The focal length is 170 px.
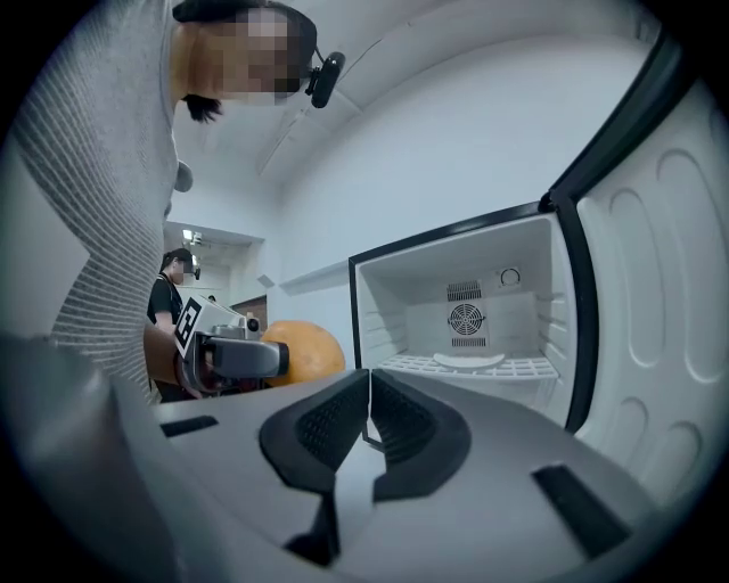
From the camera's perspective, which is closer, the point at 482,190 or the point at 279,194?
the point at 482,190

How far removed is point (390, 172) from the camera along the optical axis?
1.11 metres

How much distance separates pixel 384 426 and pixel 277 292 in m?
2.68

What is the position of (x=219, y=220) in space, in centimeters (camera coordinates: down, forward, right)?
(-92.2, 182.7, -200.1)

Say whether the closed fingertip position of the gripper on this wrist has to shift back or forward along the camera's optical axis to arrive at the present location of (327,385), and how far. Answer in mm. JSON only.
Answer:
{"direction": "back", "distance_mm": 22}

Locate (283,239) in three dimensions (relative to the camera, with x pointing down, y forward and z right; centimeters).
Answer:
(-70.4, 231.1, -121.2)

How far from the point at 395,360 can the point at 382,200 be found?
1100 mm

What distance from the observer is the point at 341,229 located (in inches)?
57.07

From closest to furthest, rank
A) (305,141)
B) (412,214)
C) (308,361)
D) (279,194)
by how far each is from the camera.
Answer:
(308,361) < (412,214) < (305,141) < (279,194)

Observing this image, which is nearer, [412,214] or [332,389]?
[332,389]

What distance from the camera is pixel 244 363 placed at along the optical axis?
0.349ft

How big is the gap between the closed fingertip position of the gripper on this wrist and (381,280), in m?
0.35

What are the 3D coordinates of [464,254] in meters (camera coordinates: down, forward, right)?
(-0.067, 0.313, 0.195)

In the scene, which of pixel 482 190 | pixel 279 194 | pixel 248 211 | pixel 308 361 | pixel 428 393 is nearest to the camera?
pixel 428 393

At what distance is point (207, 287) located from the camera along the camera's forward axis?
12.229 feet

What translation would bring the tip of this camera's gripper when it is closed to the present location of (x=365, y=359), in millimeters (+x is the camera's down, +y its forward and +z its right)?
(107, 261, 4)

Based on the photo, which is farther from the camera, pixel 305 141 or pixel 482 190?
pixel 305 141

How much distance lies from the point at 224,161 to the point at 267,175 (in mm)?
721

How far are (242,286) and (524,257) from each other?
176.89 inches

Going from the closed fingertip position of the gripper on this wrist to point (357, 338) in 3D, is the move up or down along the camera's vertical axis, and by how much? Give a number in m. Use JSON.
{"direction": "down", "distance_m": 0.062}

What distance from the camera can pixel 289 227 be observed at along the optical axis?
2.19m

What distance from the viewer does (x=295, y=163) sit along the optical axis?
213.6 cm

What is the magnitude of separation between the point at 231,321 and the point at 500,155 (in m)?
1.19

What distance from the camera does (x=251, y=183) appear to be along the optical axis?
215.2cm

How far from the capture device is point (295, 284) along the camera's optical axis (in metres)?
2.13

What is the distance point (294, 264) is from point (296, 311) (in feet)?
1.95

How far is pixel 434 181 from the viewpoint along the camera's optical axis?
0.88 metres
